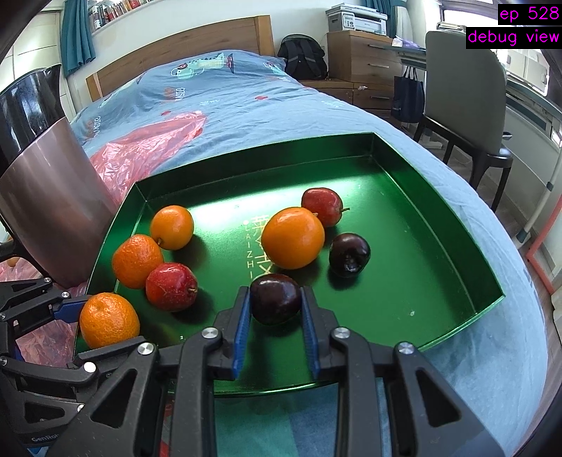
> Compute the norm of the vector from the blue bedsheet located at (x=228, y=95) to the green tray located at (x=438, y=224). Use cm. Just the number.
79.5
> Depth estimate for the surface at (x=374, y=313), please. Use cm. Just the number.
12.2
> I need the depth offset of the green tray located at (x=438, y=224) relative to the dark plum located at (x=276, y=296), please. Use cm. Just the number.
3.4
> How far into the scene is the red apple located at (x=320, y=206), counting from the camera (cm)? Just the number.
15.6
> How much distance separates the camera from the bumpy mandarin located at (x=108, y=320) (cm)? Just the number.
9.5
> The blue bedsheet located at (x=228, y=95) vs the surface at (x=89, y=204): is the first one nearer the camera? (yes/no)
No
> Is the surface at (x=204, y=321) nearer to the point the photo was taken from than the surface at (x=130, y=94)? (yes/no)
Yes
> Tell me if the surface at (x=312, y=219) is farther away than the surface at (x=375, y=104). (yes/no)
No
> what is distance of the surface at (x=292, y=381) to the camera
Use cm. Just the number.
10.2
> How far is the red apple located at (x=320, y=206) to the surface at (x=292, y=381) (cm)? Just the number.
11.9
